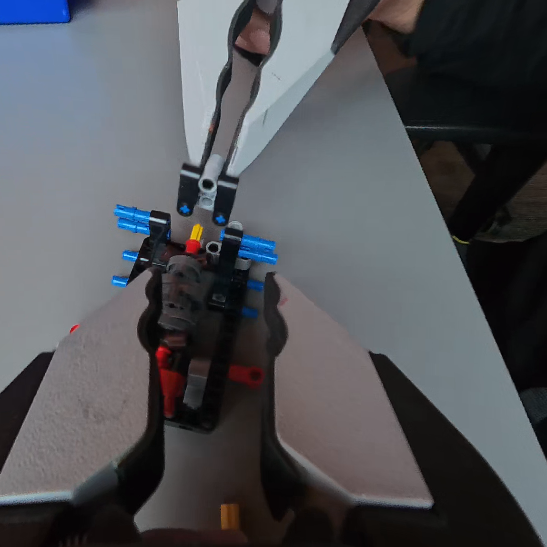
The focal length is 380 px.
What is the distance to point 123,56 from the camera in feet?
0.905

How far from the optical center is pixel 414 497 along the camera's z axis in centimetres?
6.4

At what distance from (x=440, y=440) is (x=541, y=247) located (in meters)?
0.255

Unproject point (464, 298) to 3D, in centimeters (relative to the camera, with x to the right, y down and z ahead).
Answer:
(10.0, 1.6, 22.6)

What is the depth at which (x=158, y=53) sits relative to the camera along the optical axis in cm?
28.6

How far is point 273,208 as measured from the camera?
0.760ft

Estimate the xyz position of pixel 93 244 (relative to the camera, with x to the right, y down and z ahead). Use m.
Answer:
(-0.096, -0.015, 0.191)

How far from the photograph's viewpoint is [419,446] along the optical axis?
2.89 inches

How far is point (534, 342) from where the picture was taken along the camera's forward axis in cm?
24.6

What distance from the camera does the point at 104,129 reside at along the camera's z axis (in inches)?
9.26

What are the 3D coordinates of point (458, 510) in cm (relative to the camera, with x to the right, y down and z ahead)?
(2.9, 3.8, 6.3)

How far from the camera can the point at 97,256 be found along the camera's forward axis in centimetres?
18.8

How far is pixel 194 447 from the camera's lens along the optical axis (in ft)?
0.497
